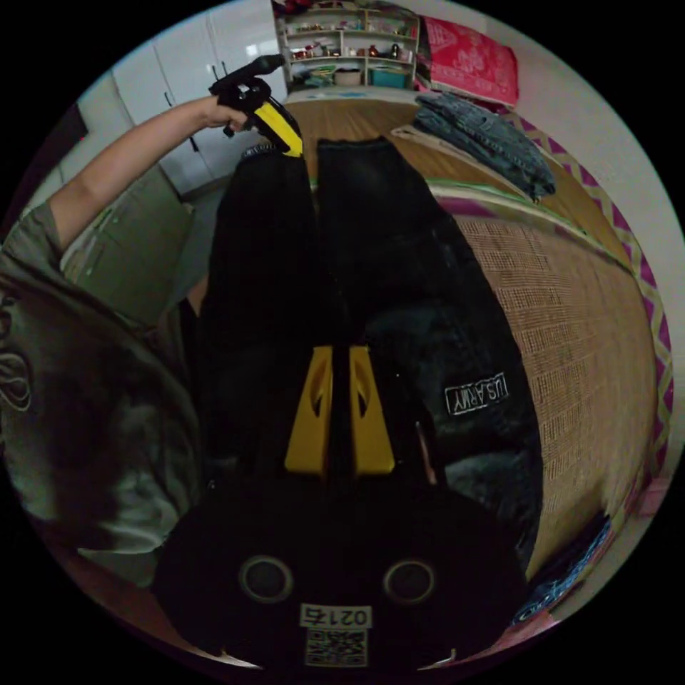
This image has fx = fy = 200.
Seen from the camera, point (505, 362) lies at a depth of 0.224 metres.
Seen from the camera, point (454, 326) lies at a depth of 0.238 metres.
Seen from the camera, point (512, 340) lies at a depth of 0.233 metres.
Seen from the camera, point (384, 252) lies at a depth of 0.269 metres.
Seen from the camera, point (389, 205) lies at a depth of 0.289 metres.
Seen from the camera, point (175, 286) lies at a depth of 1.270 metres.
